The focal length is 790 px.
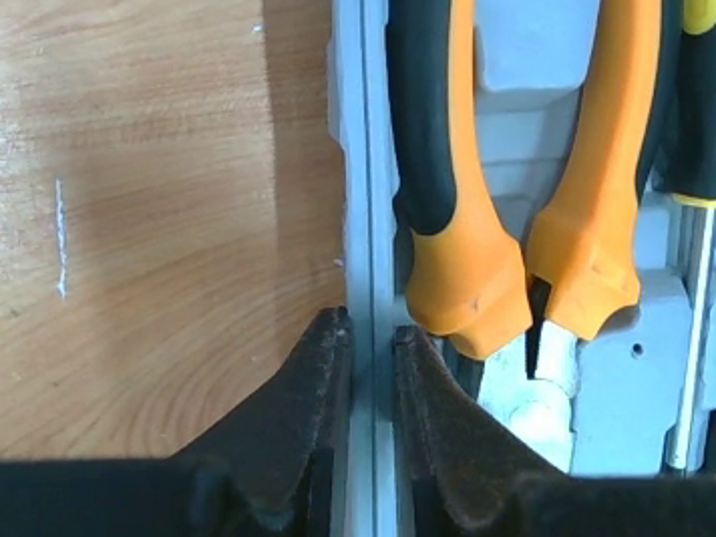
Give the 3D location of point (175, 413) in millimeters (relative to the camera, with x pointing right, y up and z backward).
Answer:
(-37, -29, -160)

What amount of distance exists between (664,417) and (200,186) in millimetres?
110

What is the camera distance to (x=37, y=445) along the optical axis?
0.154 m

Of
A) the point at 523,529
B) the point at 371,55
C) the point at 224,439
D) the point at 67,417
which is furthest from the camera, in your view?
the point at 67,417

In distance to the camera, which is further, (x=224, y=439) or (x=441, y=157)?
(x=441, y=157)

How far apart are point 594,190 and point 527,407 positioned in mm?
45

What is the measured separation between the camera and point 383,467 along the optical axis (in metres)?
0.081

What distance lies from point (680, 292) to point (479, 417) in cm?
8.7

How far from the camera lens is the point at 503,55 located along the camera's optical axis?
0.134 meters

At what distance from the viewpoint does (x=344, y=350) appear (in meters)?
0.123

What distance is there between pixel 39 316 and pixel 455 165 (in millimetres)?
82

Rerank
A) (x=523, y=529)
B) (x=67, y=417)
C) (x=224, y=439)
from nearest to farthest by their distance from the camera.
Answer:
(x=523, y=529) < (x=224, y=439) < (x=67, y=417)

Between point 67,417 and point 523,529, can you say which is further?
point 67,417

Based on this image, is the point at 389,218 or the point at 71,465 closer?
the point at 71,465

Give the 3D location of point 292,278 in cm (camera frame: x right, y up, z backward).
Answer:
(-1.3, -0.2, -15.9)

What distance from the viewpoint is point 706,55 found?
14.4 cm

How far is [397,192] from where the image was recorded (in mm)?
137

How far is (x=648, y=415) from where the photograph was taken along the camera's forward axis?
0.168 m

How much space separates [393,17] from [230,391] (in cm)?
8.1

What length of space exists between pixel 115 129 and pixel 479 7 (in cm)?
6.8

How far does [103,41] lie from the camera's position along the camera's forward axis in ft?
0.448

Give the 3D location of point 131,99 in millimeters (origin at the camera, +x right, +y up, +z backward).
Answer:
(-41, 30, -141)

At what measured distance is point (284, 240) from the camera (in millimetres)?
156
